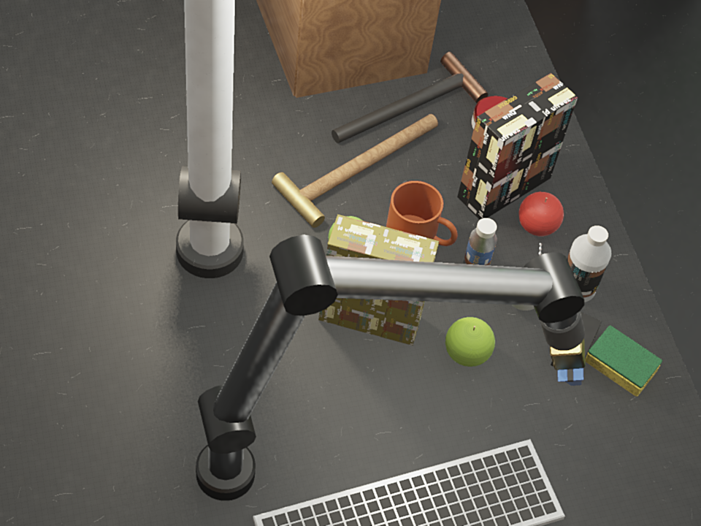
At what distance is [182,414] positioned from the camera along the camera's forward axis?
205.8 centimetres

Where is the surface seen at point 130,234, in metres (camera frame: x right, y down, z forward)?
(-0.357, -0.047, 2.234)

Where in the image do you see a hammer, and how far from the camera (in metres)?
(416, 99), 2.418 metres

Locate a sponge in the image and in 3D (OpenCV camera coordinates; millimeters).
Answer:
(623, 360), at (424, 152, 2139)

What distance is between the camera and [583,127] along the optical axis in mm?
3670

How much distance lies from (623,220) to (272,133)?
1.406 m

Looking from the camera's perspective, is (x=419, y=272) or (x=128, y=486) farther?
(x=128, y=486)

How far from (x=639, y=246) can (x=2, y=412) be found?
1.909 meters

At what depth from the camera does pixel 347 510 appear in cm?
197.5

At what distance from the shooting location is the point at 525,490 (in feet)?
6.616

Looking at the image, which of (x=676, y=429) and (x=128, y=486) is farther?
(x=676, y=429)

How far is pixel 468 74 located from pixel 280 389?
716mm

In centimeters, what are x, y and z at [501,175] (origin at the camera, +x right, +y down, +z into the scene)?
(24.4, -14.1, 222.3)

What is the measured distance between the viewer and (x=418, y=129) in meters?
2.379

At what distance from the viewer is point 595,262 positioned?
7.036ft

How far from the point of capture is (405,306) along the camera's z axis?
2076 mm

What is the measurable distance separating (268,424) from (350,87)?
0.690m

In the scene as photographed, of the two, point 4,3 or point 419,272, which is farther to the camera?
point 4,3

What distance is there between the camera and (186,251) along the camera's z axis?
218.2 cm
